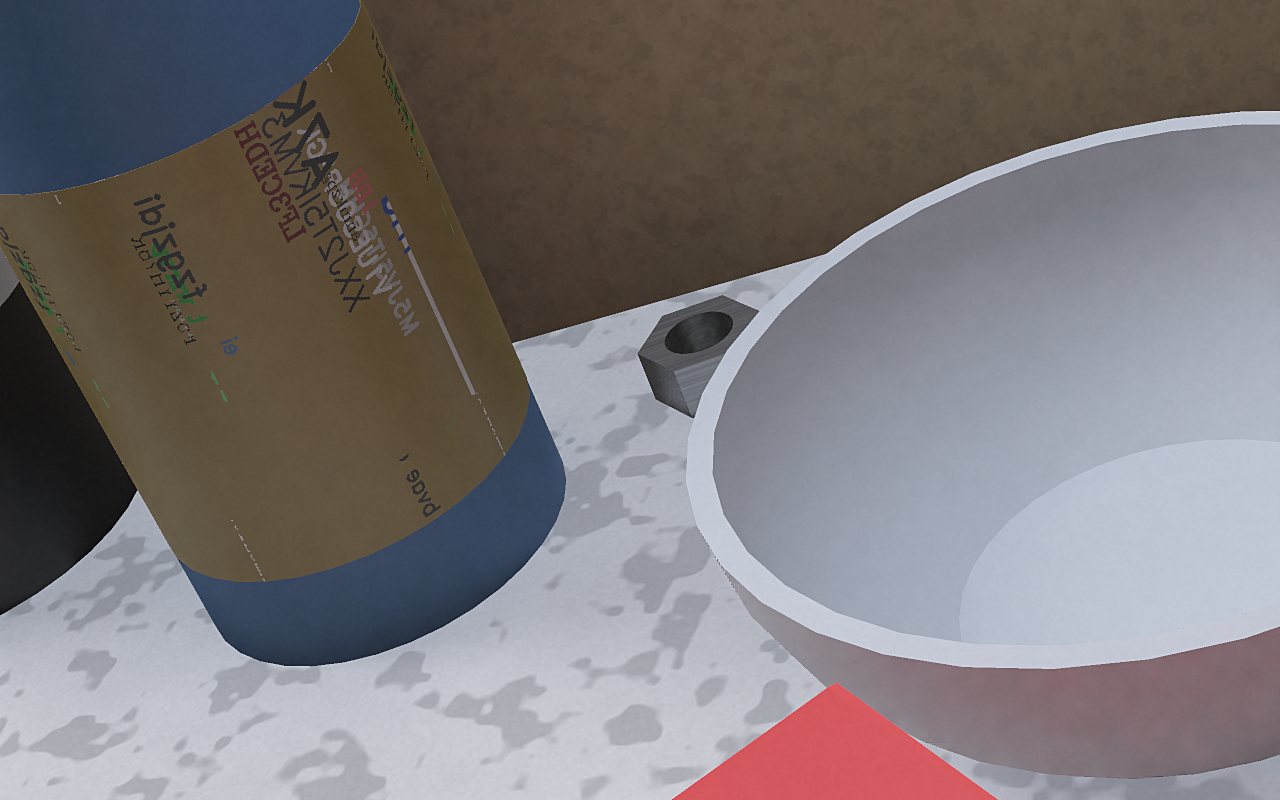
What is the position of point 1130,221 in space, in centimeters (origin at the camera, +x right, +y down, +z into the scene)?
(5.9, -2.2, 26.9)

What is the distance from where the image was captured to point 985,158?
0.329 metres

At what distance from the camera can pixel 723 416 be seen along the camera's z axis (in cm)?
24.6

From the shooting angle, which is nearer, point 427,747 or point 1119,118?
point 427,747

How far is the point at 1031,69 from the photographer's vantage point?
1.054ft

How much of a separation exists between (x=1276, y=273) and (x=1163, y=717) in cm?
8.4

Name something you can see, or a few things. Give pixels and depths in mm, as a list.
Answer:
- nut [691,349]: 322 mm

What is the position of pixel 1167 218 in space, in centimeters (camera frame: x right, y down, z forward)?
(6.4, -2.2, 26.7)

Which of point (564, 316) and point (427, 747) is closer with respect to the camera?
point (427, 747)

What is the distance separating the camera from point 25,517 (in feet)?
1.081

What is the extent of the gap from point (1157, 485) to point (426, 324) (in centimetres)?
9.1

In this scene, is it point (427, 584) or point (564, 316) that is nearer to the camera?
point (427, 584)

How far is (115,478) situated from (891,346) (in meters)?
0.136

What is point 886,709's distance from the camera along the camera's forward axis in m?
0.213

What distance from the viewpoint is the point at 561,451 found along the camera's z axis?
318 mm

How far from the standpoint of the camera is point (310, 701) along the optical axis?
0.946 ft

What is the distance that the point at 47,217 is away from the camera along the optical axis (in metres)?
0.259

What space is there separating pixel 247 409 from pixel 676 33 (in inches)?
3.53
